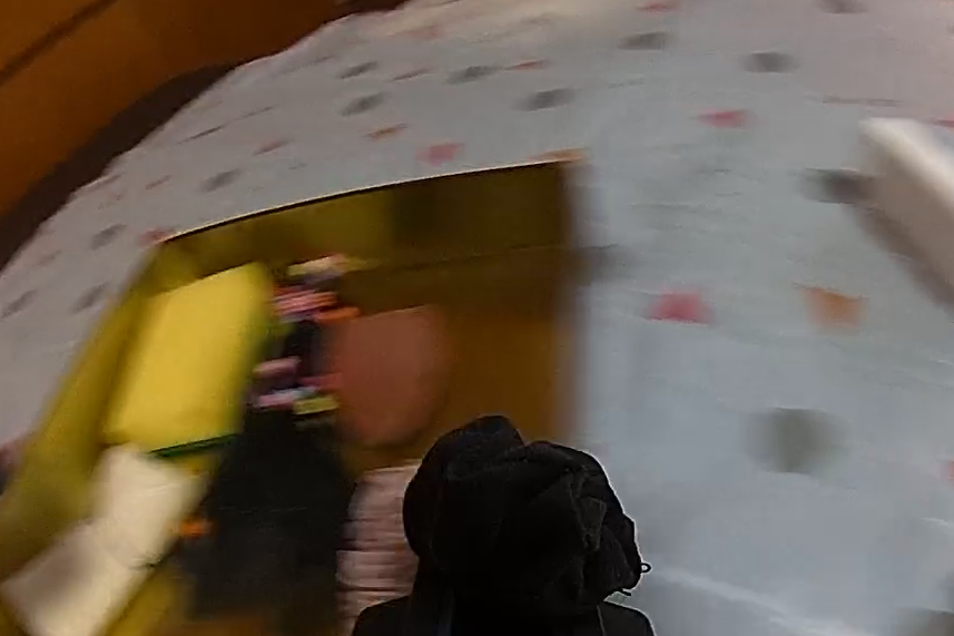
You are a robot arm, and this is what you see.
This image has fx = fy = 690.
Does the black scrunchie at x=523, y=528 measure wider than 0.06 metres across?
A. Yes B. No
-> B
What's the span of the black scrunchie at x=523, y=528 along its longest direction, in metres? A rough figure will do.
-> 0.04 metres
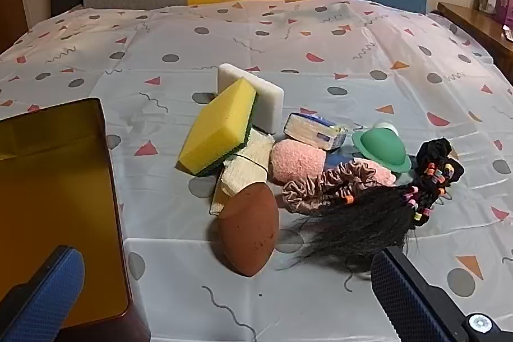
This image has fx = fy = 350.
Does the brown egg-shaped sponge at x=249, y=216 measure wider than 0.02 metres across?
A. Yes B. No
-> A
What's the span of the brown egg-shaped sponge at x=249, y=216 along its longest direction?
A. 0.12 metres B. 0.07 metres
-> B
